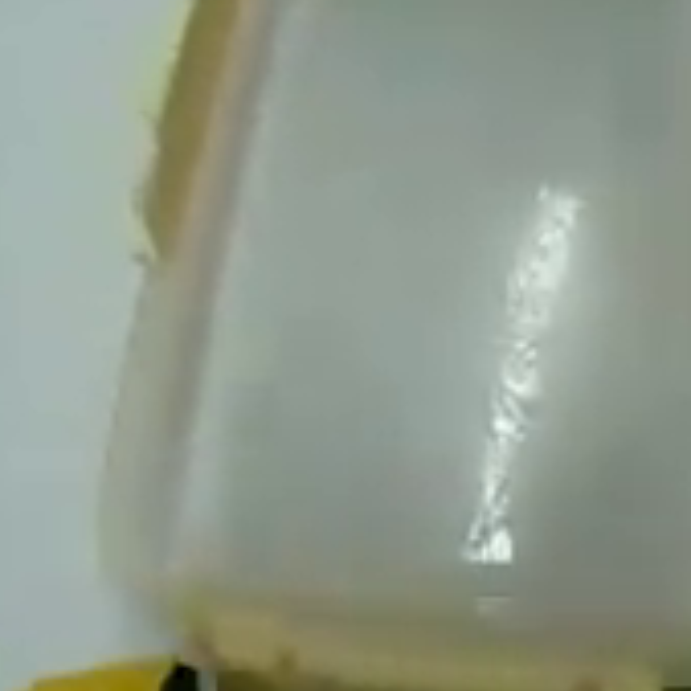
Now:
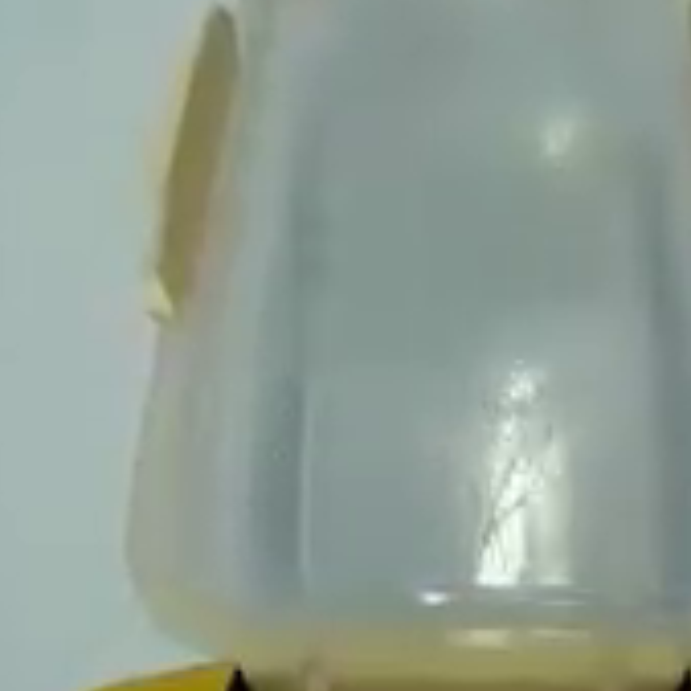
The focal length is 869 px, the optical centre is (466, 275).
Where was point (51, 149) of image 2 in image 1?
out of view
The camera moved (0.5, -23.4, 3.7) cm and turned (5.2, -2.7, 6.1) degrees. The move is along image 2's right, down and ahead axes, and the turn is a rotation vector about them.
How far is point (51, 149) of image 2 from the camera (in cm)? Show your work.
In image 1: out of view, so can't triangulate
Estimated depth: about 27.5 cm
